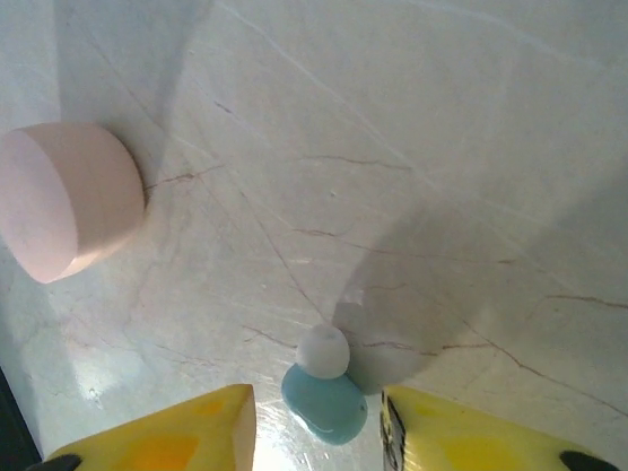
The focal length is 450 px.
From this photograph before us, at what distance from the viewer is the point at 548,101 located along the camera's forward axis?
0.213 ft

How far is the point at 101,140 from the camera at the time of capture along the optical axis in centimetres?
12.2

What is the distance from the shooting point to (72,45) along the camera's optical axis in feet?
0.420

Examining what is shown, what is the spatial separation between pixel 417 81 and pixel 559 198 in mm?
29

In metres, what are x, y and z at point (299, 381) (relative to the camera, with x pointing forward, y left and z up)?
(0.104, 0.003, -0.034)

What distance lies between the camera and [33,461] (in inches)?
12.95

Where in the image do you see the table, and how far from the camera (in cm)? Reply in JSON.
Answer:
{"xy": [463, 138], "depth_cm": 7.4}

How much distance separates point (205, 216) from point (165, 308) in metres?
0.046

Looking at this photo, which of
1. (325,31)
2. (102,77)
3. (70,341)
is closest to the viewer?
(325,31)

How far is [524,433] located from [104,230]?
0.109 m

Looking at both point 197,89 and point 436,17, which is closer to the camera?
point 436,17

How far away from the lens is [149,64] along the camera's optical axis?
0.112 meters

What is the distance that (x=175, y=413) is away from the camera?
0.248ft

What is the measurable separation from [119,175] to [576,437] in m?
0.122

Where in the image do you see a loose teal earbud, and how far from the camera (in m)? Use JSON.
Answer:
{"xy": [325, 403], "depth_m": 0.100}

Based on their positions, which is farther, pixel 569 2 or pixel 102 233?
pixel 102 233

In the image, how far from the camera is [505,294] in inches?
3.08

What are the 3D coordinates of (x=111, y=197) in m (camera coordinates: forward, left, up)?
(0.120, 0.055, 0.010)

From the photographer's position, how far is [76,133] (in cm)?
12.0
